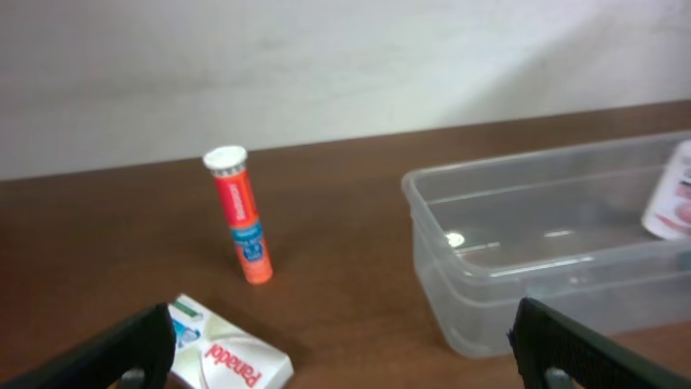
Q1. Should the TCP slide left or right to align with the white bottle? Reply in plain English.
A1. Right, no doubt.

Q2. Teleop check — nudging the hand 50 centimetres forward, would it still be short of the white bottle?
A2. no

